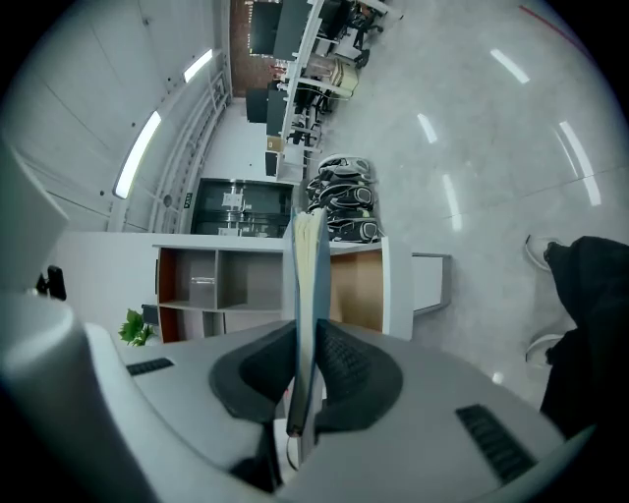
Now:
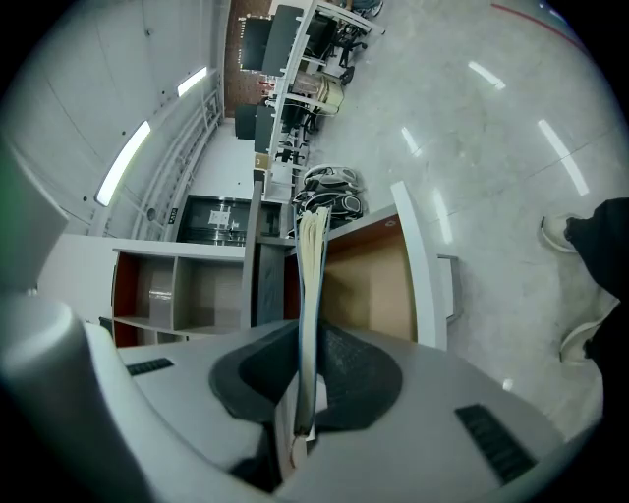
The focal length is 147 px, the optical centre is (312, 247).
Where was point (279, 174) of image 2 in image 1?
[291, 155]
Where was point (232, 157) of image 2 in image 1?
[242, 138]
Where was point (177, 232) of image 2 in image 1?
[192, 215]
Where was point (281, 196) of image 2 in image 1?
[293, 178]
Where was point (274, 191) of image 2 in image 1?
[286, 172]
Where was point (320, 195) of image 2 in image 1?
[335, 187]
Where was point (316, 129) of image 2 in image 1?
[329, 110]
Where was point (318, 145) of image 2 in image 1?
[330, 125]
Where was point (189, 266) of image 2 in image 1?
[224, 256]
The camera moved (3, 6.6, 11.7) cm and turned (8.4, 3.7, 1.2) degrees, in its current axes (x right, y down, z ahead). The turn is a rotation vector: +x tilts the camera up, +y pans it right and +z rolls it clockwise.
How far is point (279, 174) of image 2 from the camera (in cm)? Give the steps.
Match in image 1: (291, 155)
Lens distortion: too large to triangulate
Estimated depth ≈ 364.2 cm
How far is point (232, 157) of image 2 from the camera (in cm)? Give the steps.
Match in image 1: (242, 138)
Lens distortion: too large to triangulate
Estimated depth ≈ 340.7 cm
